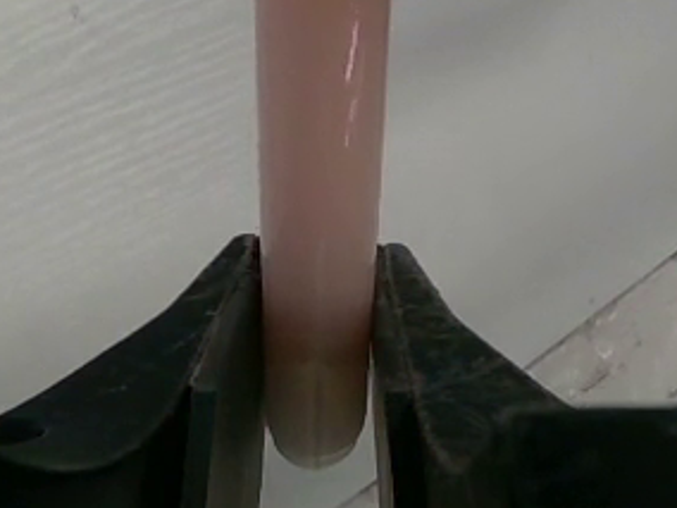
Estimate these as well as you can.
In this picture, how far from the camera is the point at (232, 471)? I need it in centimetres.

7.4 cm

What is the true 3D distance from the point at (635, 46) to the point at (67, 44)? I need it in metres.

0.246 m

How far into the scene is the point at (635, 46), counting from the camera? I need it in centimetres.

40.3 cm

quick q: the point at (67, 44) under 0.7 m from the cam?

Yes

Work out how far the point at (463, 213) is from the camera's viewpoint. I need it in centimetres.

36.0 cm

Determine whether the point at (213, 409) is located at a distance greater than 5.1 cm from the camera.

Yes

